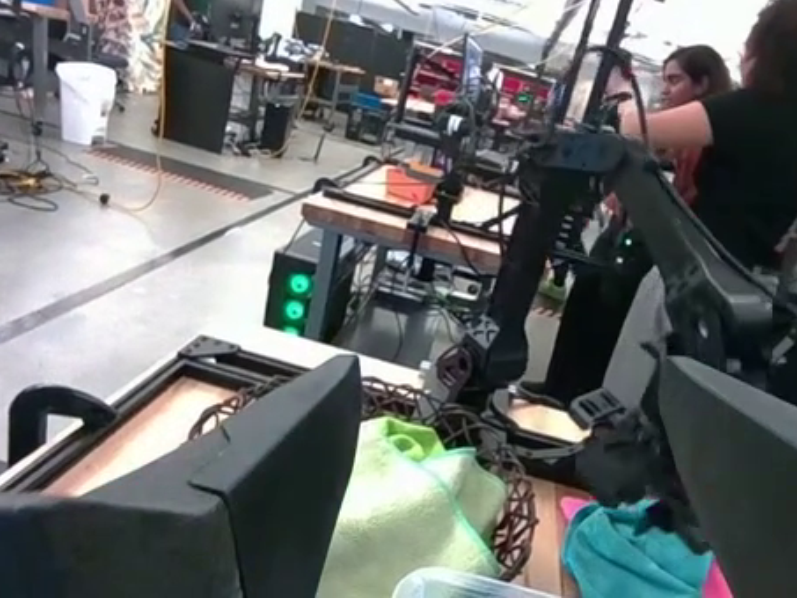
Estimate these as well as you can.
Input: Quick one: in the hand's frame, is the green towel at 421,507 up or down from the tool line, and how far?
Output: 26.1 cm down.
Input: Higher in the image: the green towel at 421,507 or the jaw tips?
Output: The jaw tips.
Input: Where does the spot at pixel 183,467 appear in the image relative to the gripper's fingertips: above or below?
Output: Below.
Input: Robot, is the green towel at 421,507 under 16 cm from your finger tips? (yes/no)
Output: No.
